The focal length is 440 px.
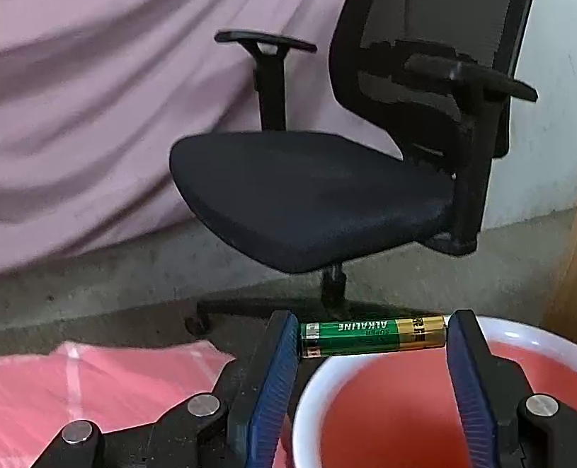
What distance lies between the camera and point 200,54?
909 millimetres

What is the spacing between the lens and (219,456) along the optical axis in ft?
0.225

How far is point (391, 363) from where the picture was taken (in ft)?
1.168

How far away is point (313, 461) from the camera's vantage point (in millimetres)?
247

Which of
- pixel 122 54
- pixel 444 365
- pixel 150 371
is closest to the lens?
pixel 150 371

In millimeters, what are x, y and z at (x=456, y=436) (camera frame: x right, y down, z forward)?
(164, 213, 389)

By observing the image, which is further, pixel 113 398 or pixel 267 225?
pixel 267 225

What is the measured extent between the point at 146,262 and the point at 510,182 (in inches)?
57.58

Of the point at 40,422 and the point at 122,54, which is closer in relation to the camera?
the point at 40,422

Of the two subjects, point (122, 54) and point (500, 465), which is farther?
point (122, 54)

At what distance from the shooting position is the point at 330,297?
2.894 feet

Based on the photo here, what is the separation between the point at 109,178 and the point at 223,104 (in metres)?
0.306

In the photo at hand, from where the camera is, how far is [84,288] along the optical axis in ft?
3.483

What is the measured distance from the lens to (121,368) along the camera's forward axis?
287mm

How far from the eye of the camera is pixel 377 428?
1.167 feet

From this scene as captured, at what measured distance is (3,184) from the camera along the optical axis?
78.9 cm

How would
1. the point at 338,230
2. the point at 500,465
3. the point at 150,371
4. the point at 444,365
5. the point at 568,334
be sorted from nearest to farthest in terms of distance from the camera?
the point at 500,465
the point at 150,371
the point at 444,365
the point at 338,230
the point at 568,334

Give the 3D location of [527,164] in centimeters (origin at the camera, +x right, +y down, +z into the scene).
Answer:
(104.3, -30.5, 168.5)

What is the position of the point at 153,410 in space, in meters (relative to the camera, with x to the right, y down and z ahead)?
(-0.091, 0.114, 0.259)

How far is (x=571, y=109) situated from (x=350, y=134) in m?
1.368

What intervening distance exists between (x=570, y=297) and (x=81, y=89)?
1076 mm

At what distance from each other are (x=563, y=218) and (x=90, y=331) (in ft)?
6.898

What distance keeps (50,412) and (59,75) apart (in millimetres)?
769
